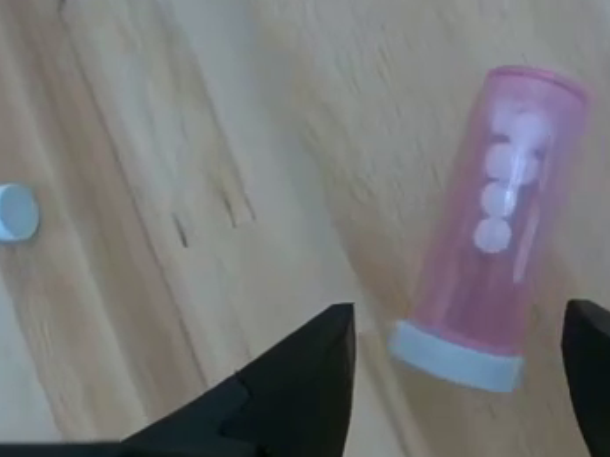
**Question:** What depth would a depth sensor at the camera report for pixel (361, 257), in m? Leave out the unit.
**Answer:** 0.133

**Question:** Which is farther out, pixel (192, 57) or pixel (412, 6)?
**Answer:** pixel (192, 57)

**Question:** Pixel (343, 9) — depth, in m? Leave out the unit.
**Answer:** 0.134

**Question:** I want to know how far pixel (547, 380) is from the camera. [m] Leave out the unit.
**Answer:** 0.124

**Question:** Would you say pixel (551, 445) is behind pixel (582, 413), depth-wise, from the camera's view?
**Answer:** yep

